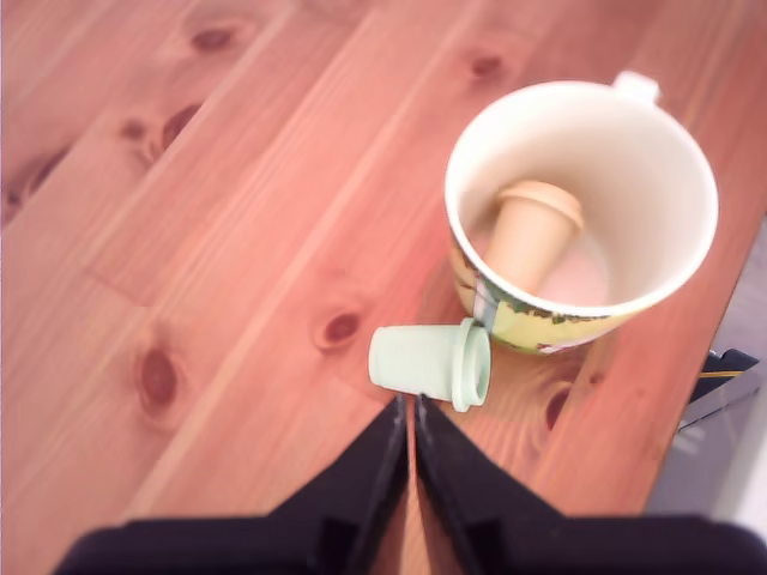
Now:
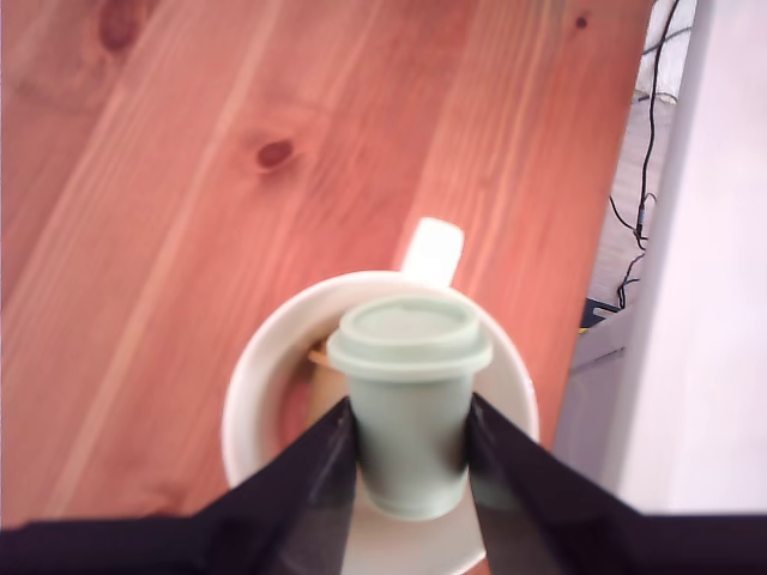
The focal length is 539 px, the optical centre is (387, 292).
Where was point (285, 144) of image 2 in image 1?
[496, 59]
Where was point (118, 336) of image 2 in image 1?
[342, 181]
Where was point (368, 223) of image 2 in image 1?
hidden
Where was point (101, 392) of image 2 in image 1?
[323, 219]
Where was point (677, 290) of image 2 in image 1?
out of view
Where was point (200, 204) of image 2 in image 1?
[420, 96]
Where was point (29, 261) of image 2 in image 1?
[288, 121]
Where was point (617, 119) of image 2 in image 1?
out of view
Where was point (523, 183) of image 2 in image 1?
[711, 109]
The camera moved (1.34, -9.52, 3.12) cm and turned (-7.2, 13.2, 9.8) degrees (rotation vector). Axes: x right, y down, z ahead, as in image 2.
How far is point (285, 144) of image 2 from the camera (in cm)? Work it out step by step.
Same point in image 1: (496, 59)
Lens distortion: small
Without the rotation = (496, 59) rotated by (7.2, -13.2, -9.8) degrees = (325, -29)
Shift in y = -29 - 144 = -173 px
Pixels from centre = -29 - 292 = -321 px
Depth = (focal length × move down - pixels from centre × move ahead) / shift = (539 × (-9.52) - (-321) × 3.12) / (-173) = (-5131.28 - (-1001.52)) / (-173) = -4129.76 / (-173) = 23.9 cm
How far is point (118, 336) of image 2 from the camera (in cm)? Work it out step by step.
Same point in image 1: (342, 181)
Lens distortion: small
Without the rotation = (342, 181) rotated by (7.2, -13.2, -9.8) degrees = (182, 122)
Shift in y = 122 - 336 = -214 px
Pixels from centre = 122 - 292 = -170 px
Depth = (focal length × move down - pixels from centre × move ahead) / shift = (539 × (-9.52) - (-170) × 3.12) / (-214) = (-5131.28 - (-530.4)) / (-214) = -4600.88 / (-214) = 21.5 cm
